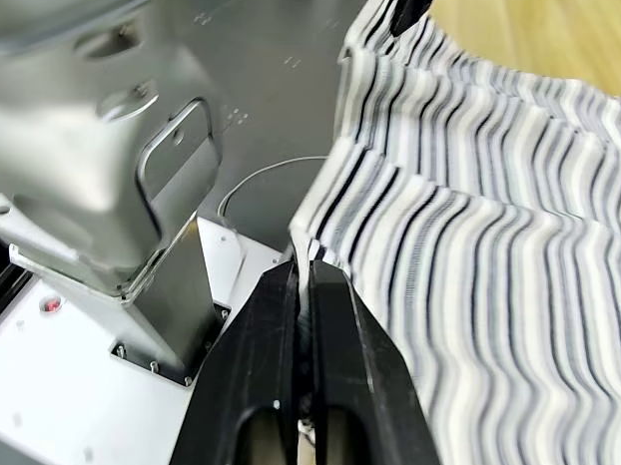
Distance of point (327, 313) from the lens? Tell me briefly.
Point (327, 313) has a depth from the camera of 6.4 centimetres.
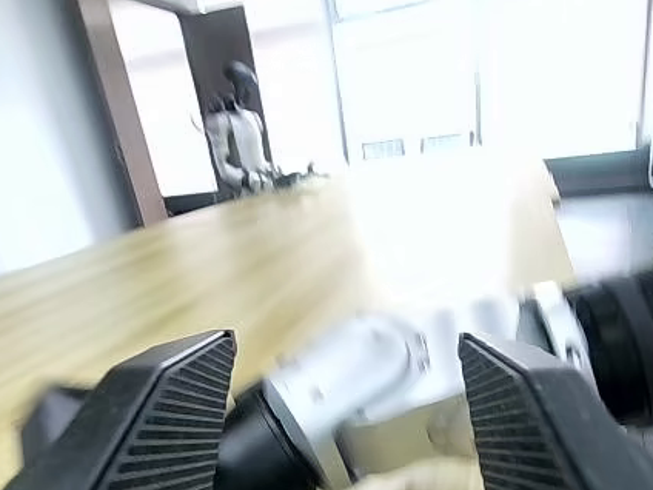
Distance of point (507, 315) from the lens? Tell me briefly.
Point (507, 315) has a depth from the camera of 18.1 centimetres.
